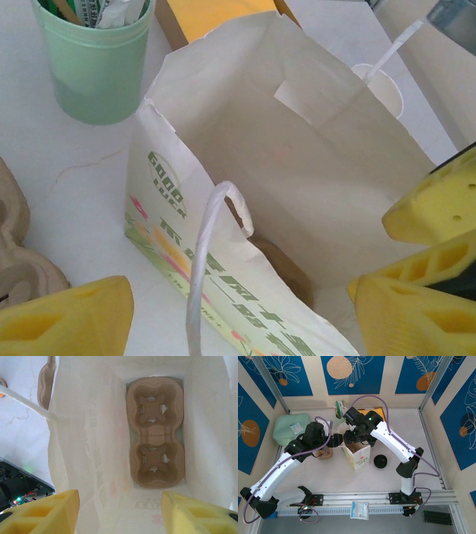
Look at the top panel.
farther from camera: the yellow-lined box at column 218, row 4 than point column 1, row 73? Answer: yes
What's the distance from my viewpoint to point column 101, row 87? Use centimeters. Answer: From the viewpoint of this photo, point column 101, row 87 is 33.8 cm away.
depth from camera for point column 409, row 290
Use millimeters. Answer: The camera is separated from point column 409, row 290 by 79 mm.
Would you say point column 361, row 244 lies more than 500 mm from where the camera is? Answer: no
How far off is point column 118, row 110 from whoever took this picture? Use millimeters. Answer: From the lens, point column 118, row 110 is about 390 mm away.
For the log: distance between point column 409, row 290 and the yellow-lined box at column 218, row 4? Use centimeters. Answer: The distance from point column 409, row 290 to the yellow-lined box at column 218, row 4 is 51.4 cm.
